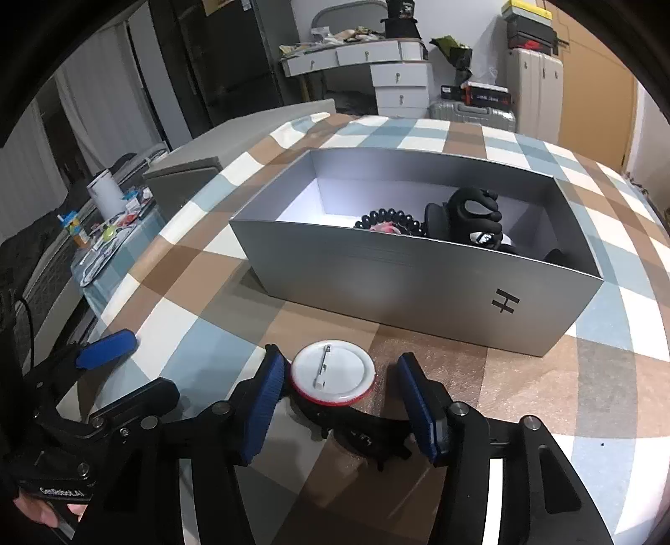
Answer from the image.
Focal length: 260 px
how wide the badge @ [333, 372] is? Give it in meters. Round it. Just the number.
0.04

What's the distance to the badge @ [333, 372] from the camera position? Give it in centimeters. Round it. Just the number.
12

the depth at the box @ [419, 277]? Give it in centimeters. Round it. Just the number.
10

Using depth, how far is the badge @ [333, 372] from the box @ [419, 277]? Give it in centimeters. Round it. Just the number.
6

